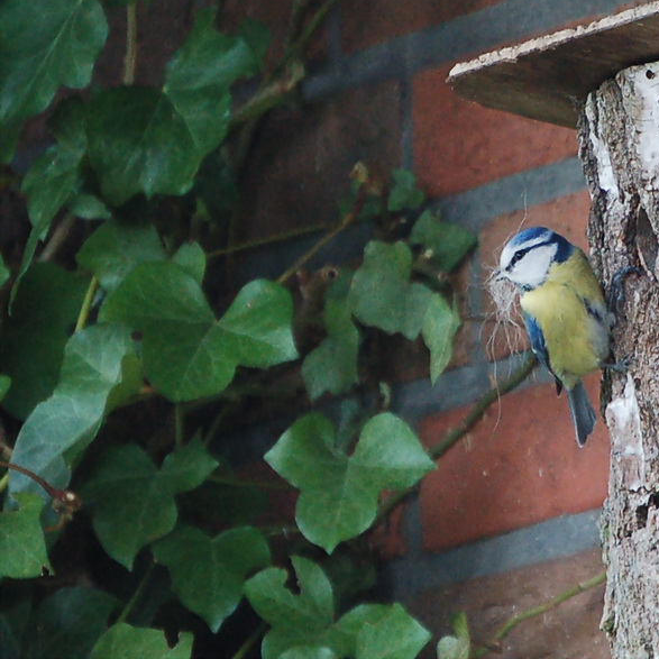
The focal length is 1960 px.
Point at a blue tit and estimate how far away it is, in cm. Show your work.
Position in the image: (560, 312)
Edge pixels: (536, 227), (594, 427)
Size in pixels = sqrt((594 - 536)^2 + (427 - 227)^2) = 208 px
True size: about 10.5 cm
Depth = focal length * true size / size in pixels = 1960 * 10.5 / 208 = 98.9 cm
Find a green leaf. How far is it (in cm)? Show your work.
Position in the image: (197, 329)
Edge pixels: (100, 311), (295, 349)
Size in pixels = sqrt((295 - 100)^2 + (349 - 311)^2) = 199 px
True size: about 10.0 cm
Depth = focal length * true size / size in pixels = 1960 * 10.0 / 199 = 98.5 cm
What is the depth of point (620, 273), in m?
0.879
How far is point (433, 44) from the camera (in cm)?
114.5
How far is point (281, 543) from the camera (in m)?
1.118
